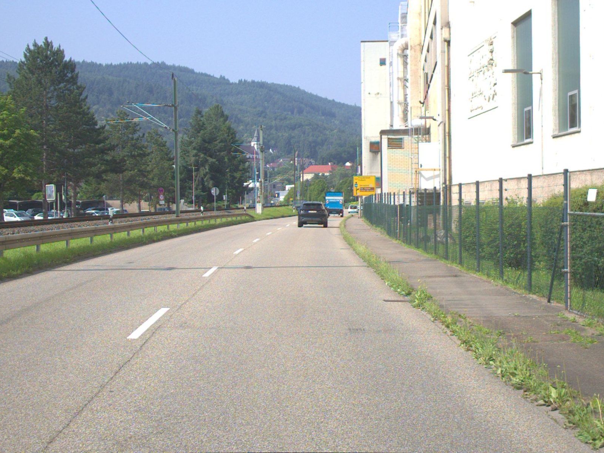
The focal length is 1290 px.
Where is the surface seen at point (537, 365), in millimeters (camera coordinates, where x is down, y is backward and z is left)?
(1207, -11336, -2062)

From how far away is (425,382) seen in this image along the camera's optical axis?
1135 cm

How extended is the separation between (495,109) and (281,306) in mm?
29005

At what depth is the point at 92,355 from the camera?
42.4 ft

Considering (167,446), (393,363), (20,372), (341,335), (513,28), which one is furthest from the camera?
(513,28)

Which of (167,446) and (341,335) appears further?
(341,335)

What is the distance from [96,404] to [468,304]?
31.3 ft

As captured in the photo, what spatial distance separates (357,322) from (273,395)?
6288 millimetres

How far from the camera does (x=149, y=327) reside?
1563cm

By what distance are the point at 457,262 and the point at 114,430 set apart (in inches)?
849

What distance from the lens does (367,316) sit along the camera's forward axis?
17.5 m

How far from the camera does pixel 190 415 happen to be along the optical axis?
9358 mm

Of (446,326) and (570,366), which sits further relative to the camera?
(446,326)

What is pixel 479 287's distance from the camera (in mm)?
21990

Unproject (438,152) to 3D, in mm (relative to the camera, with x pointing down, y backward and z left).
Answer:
(-3190, -56088, -5923)

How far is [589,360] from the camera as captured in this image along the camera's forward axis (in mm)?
12265

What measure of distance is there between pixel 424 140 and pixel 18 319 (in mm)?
53336

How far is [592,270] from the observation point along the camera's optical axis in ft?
63.9

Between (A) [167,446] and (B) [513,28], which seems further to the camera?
(B) [513,28]

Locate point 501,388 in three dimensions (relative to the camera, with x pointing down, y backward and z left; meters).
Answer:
(1.37, -11.05, -1.70)

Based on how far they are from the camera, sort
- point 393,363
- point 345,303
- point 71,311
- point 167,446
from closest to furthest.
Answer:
point 167,446
point 393,363
point 71,311
point 345,303

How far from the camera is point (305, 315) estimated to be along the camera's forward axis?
687 inches

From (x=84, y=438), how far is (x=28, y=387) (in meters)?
2.34
